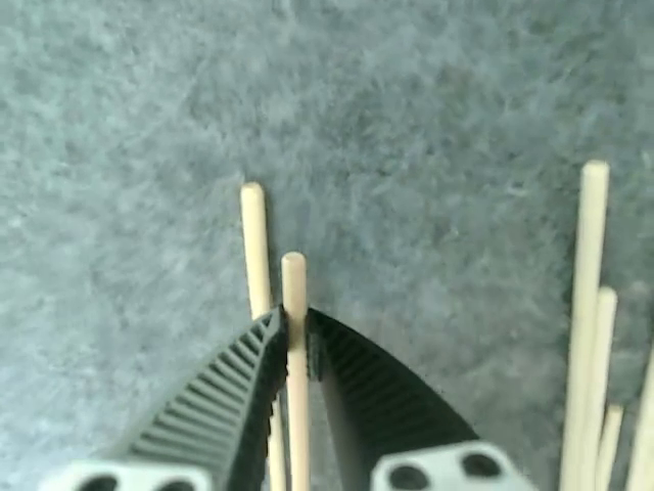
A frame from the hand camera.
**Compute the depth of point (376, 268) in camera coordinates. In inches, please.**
5.0

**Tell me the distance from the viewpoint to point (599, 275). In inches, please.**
5.1

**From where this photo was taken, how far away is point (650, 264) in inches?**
5.1

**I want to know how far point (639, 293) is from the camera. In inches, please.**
5.3

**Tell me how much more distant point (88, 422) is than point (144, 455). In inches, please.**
3.0

